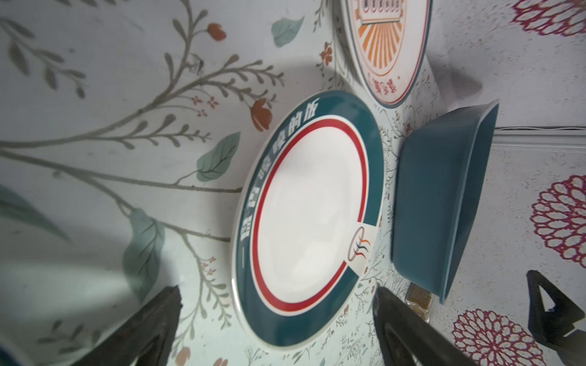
Work out how far the gripper fingertips are from the teal-rimmed plate at (308, 215). Use a full sentence.
=> Distance from the claw tips to the teal-rimmed plate at (308, 215) is estimated at 7.4 cm.
